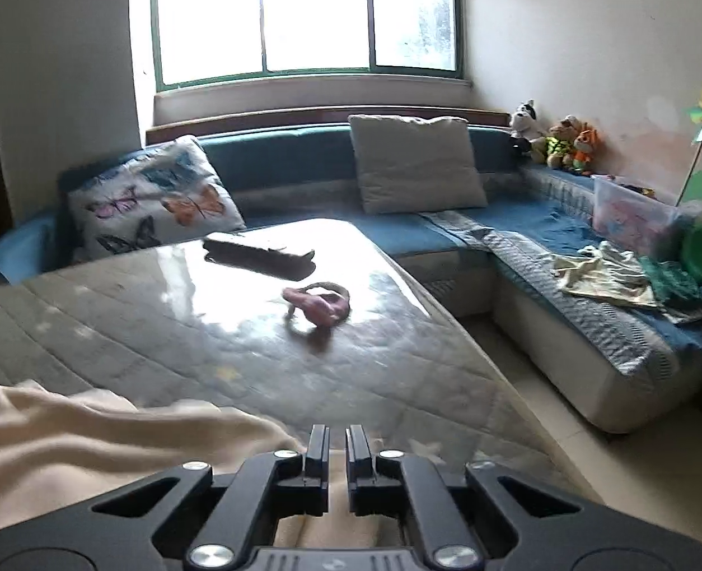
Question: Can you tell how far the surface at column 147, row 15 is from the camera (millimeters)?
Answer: 1902 millimeters from the camera.

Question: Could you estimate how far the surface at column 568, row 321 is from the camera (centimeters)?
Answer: Its depth is about 111.5 centimeters.

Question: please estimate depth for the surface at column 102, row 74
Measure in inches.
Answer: 59.9 inches from the camera.

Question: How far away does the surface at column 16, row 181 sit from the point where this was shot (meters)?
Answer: The depth is 1.544 meters.

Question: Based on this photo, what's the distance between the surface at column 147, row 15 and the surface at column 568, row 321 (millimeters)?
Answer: It's about 2652 millimeters.

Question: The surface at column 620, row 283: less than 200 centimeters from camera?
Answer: yes

